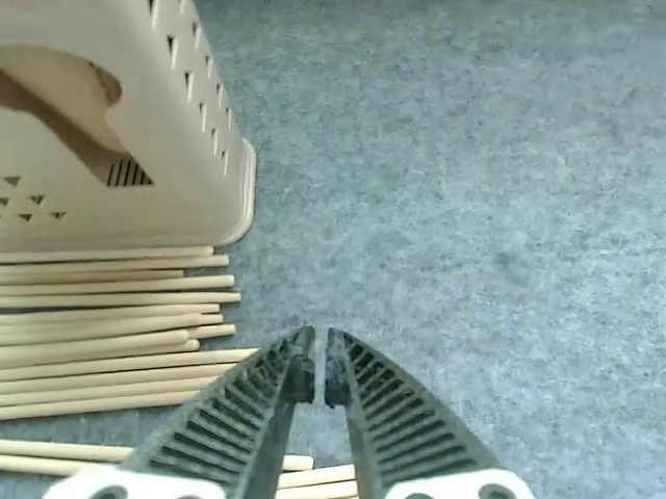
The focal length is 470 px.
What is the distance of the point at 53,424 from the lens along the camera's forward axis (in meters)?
0.21

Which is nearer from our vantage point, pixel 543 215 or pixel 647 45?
pixel 543 215

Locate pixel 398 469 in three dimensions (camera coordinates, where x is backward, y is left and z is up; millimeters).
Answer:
(-80, -9, -37)

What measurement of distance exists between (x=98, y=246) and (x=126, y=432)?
0.313 ft

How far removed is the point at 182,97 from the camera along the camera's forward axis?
0.17 m

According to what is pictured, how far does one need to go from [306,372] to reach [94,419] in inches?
5.89

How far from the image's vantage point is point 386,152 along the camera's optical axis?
26.8cm

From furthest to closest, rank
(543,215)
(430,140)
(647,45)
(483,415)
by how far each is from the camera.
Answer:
(647,45) > (430,140) > (543,215) > (483,415)

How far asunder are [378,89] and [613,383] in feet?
0.67

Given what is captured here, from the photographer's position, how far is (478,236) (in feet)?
0.80

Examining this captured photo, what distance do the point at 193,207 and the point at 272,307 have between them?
0.199 feet

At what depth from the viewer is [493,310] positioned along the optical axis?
226 mm

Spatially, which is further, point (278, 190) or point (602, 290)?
point (278, 190)

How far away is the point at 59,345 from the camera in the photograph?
221 mm

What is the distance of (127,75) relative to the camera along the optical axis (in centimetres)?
14.4

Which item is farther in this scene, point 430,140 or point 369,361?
point 430,140

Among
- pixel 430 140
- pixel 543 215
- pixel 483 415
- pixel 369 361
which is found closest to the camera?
pixel 369 361

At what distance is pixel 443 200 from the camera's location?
25.3cm

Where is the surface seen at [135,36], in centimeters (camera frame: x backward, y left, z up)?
(-13.7, 6.1, 6.2)

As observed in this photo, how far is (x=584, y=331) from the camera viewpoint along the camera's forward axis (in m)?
0.22

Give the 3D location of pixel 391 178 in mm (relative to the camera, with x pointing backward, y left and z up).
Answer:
(-260, -26, 40)

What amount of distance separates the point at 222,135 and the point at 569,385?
7.57 inches

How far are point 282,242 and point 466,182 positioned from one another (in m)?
0.11
